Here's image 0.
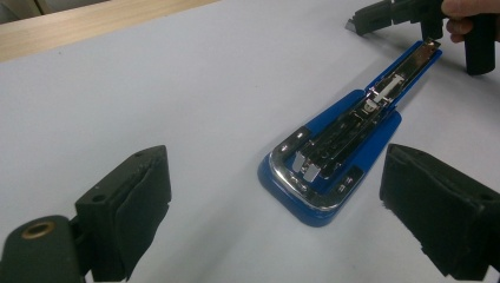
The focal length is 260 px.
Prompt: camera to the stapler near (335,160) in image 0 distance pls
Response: 15.9 cm

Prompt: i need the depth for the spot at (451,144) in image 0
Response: 21.8 cm

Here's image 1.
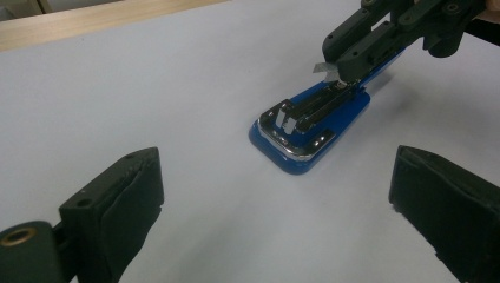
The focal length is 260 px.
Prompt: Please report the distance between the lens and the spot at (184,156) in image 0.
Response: 17.6 cm

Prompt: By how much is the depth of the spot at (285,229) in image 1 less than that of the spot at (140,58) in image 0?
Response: 6.6 cm

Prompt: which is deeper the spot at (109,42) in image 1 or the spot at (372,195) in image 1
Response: The spot at (109,42) in image 1

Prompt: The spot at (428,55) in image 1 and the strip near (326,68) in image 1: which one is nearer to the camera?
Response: The strip near (326,68) in image 1

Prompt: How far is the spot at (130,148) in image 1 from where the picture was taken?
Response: 18.7 cm

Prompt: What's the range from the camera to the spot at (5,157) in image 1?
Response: 16.8 cm

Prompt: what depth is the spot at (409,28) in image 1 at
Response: 15.7 cm

